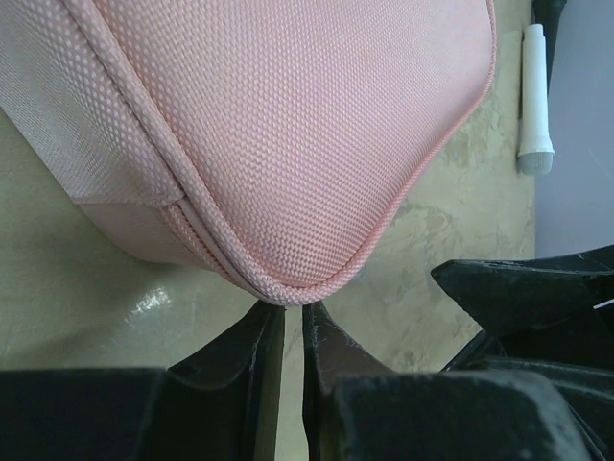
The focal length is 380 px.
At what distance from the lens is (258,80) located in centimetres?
8.7

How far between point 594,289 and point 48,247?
0.240 meters

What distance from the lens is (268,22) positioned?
3.52 inches

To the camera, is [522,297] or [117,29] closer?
[117,29]

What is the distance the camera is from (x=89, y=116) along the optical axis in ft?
0.258

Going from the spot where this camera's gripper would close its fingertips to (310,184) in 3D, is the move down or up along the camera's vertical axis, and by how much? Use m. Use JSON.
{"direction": "up", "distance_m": 0.037}

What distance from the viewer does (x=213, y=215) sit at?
0.274 feet

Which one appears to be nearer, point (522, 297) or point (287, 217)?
point (287, 217)

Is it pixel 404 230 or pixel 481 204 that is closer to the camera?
pixel 404 230

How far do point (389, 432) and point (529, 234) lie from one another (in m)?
0.738

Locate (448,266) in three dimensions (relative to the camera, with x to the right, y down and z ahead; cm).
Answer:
(6.4, 1.5, 17.6)

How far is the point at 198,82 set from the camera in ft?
0.252

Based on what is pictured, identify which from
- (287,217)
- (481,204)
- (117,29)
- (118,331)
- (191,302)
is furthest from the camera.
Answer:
(481,204)

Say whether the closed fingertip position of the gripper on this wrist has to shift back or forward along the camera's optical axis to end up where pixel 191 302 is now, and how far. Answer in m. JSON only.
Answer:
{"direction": "forward", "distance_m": 0.033}

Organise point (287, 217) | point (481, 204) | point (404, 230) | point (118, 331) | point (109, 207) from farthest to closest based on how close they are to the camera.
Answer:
1. point (481, 204)
2. point (404, 230)
3. point (118, 331)
4. point (109, 207)
5. point (287, 217)

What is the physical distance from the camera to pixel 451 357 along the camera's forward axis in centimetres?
41.8

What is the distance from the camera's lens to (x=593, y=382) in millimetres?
130

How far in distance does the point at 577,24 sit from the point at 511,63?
0.186 meters

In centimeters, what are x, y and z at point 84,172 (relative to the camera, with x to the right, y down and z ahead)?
(-6.7, -1.8, 10.9)

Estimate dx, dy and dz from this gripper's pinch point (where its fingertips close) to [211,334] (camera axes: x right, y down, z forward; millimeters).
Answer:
(-44, 27, 42)

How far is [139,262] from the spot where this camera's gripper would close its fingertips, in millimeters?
70

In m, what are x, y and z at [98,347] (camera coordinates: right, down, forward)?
(-0.088, 0.046, 0.151)

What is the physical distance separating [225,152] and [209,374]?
46 millimetres

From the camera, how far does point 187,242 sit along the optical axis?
0.090m

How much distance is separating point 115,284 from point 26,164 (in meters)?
0.055

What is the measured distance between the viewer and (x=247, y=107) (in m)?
0.085

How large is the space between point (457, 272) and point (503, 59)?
48.4 centimetres
